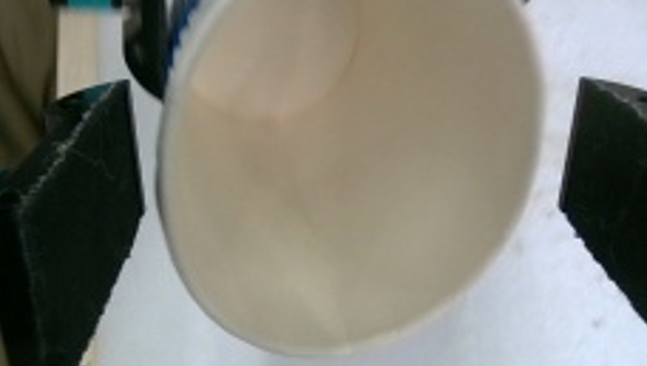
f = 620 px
Tell me the distance from the viewpoint to the spot at pixel (472, 29). Tell me briefly.
Answer: It's about 12.5 cm away.
how far is it the cup at (347, 140) to the spot at pixel (472, 29)
Tell me briefly.
Answer: That's roughly 4.2 cm.
is the cup at (347, 140) nearer to camera compared to the spot at pixel (549, 248)
(yes/no)
Answer: yes
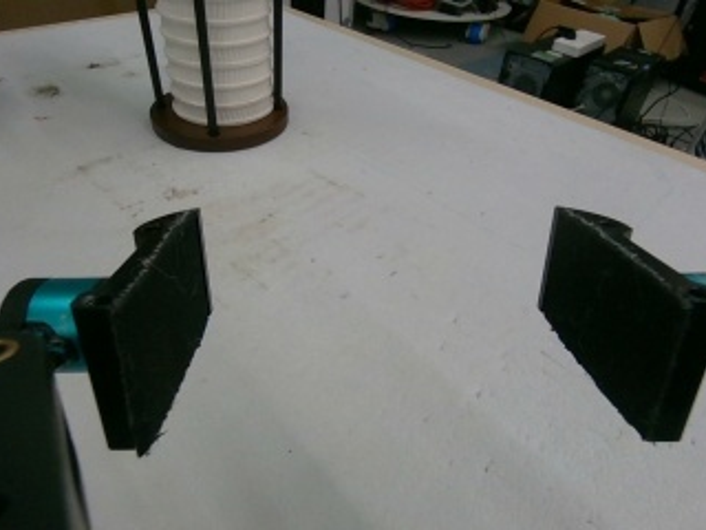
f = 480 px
Tell me the distance from the viewpoint to the bench at (400, 166). Tell me briefly.
Answer: It's about 34.8 cm away.
how far is it the spot at pixel (98, 352) to the bench at (400, 166)
Tell me briefly.
Answer: That's roughly 29.9 cm.
is the spot at pixel (475, 27) nearer to camera compared to the spot at pixel (671, 347)
(yes/no)
Answer: no
